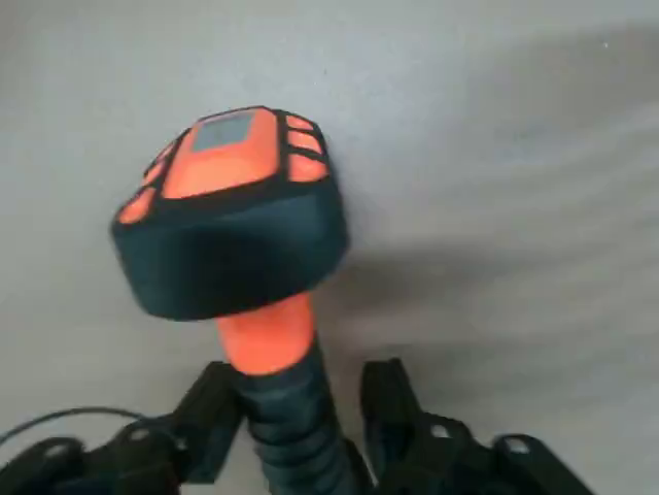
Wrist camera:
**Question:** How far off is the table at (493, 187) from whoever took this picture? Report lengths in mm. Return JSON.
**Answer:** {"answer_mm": 188}

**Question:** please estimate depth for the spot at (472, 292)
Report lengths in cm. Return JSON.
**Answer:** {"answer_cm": 19.6}

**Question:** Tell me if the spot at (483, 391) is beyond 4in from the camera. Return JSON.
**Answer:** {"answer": true}

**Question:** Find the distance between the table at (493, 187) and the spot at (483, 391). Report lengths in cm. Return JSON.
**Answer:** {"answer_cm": 10.4}

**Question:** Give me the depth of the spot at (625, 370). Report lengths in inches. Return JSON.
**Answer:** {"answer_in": 7.9}

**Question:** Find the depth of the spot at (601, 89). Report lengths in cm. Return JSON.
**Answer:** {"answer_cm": 18.1}

